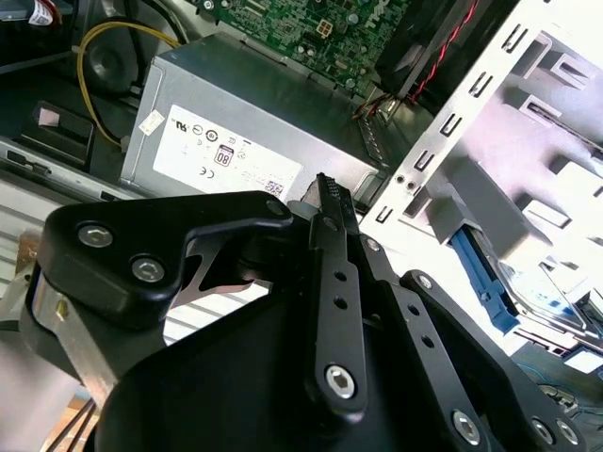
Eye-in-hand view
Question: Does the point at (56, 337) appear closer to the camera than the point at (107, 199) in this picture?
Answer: yep

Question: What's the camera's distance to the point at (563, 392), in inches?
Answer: 71.3 inches

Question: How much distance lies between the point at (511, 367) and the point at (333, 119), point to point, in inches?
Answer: 7.8 inches

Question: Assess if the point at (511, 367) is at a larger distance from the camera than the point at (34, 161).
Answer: nope

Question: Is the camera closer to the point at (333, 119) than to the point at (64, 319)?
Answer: nope

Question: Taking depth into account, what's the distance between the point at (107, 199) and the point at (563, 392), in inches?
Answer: 90.0 inches

